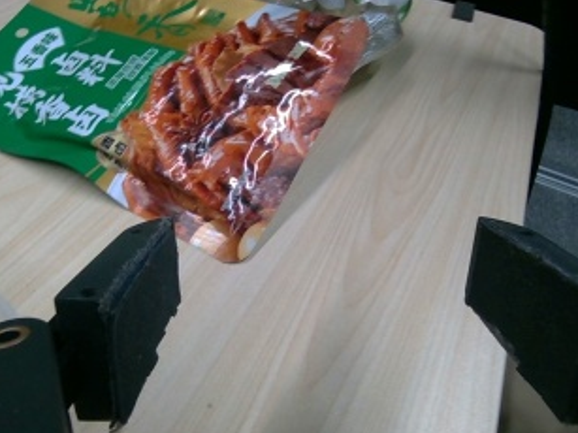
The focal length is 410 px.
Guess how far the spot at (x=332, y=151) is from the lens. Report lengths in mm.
Estimated at 250 millimetres.
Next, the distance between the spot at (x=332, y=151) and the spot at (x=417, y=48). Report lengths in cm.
Around 17.4 centimetres.
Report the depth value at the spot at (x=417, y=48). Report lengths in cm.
Looks like 35.6 centimetres.
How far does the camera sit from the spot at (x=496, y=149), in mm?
Depth: 267 millimetres.
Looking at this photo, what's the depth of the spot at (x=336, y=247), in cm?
I'd estimate 20.0 centimetres.
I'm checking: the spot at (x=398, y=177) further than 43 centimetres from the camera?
no
